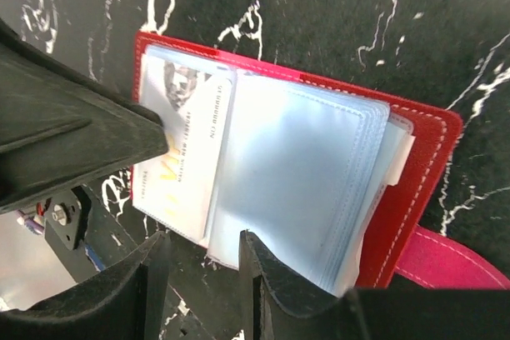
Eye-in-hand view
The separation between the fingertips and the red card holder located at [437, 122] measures 9.4 centimeters.
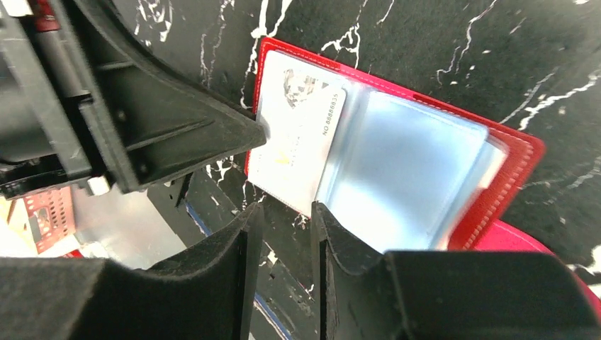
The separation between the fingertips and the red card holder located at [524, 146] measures 10.8 centimeters.
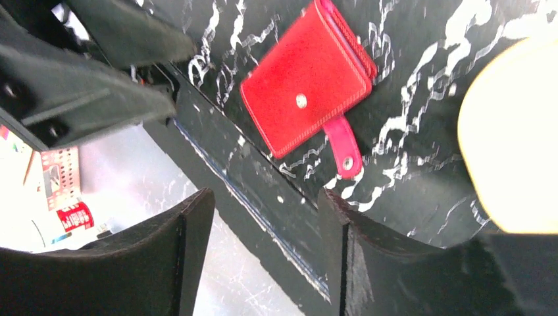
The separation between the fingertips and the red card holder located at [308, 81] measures 10.2 centimeters.
